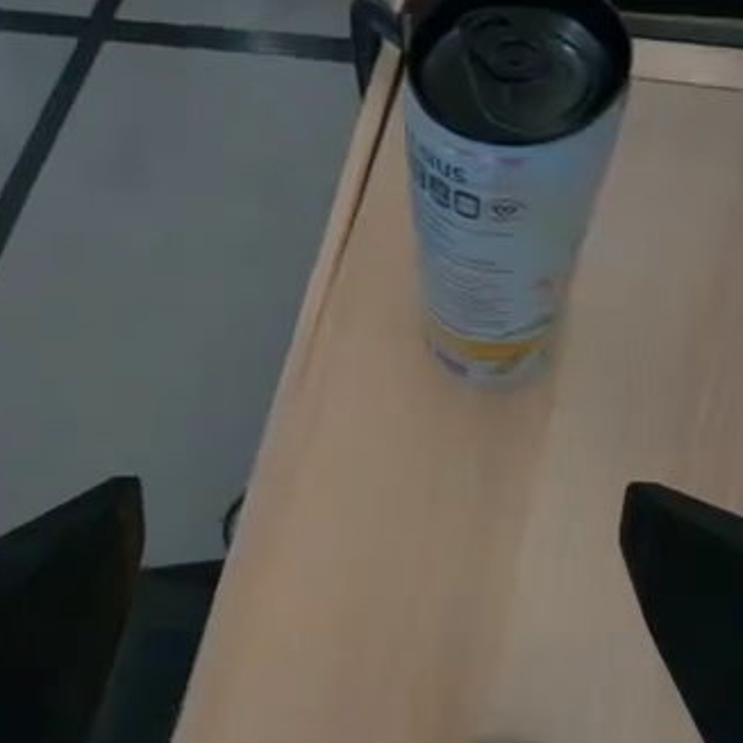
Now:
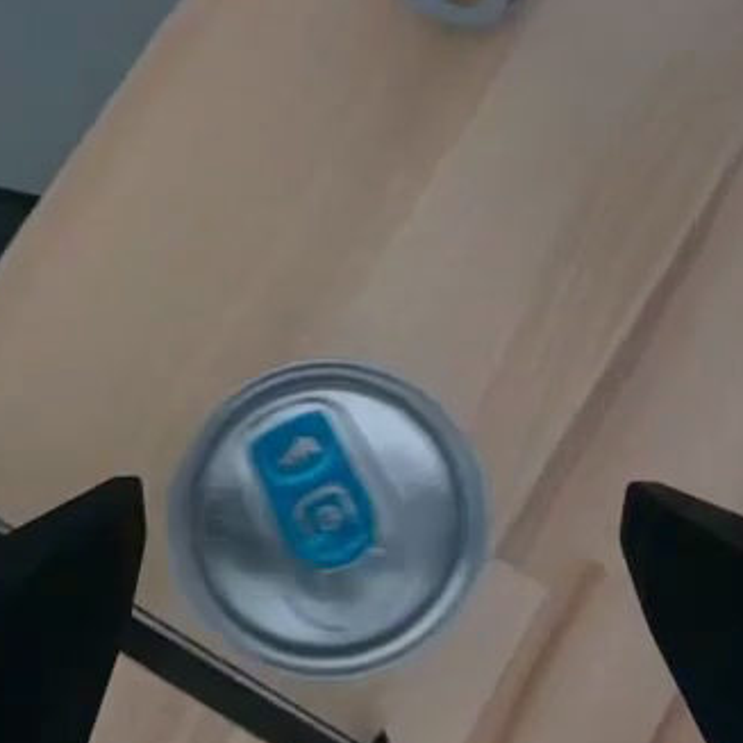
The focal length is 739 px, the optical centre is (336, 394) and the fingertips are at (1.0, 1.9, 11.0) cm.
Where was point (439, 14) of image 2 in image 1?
[489, 382]
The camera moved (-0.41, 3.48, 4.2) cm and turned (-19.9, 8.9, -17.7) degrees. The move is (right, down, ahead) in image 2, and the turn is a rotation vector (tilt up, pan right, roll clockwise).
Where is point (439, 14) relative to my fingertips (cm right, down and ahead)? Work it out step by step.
Match in image 1: (489, 382)
Lens distortion: small
With the camera's turn undone = (489, 382) rotated by (19.9, -8.9, 17.7) degrees = (415, 152)
Disparity in y = 152 - 14 = 138 px
Pixels from centre = 152 - 394 = -242 px
Depth = (focal length * move down - pixels from centre * move ahead) / disparity = (739 * 3.48 - (-242) * 4.2) / 138 = (2571.72 - (-1016.4)) / 138 = 3588.12 / 138 = 26.0 cm
Right of the camera ≈ 3.7 cm
Down from the camera ≈ -13.5 cm
Offset = (right, down, depth) - fingertips = (3.7, -13.5, 26.0) - (1.0, 1.9, 11.0) = (2.7, -15.4, 15.0) cm
Between the fingers? no
